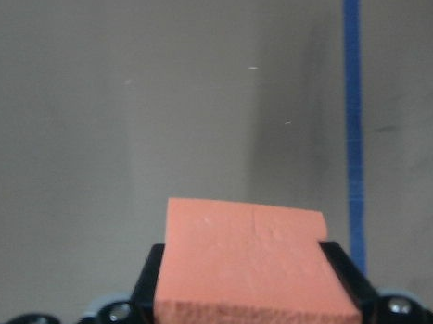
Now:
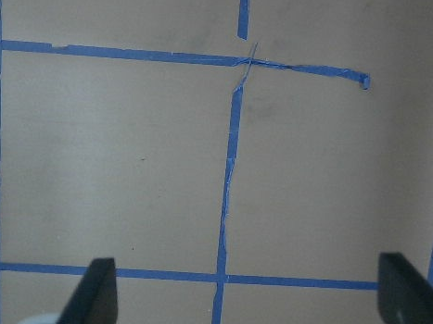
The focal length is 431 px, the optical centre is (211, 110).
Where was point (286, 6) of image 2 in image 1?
[422, 223]
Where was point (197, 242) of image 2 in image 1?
out of view
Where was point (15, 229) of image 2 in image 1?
out of view
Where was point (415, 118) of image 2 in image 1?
out of view
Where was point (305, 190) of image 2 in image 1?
out of view
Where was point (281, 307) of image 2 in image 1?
out of view
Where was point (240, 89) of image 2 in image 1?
out of view
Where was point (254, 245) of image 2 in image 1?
out of view
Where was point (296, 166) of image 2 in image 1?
out of view
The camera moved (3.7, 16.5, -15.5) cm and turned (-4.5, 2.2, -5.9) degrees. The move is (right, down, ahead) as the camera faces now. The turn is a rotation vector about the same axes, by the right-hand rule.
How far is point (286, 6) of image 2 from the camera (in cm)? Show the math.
Match in image 1: (422, 223)
Lens distortion: small
Without the rotation = (422, 223) rotated by (4.5, -2.2, 5.9) degrees = (388, 205)
Shift in y = 205 − 6 = 199 px
Pixels from centre = 205 − 110 = 95 px
Depth = (focal length × move down − pixels from centre × move ahead) / shift = (431 × 16.5 − 95 × (-15.5)) / 199 = (7111.5 − (-1472.5)) / 199 = 8584 / 199 = 43.1 cm
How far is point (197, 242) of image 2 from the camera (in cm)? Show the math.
Match in image 1: out of view, so can't triangulate
Depth ≈ 46.7 cm
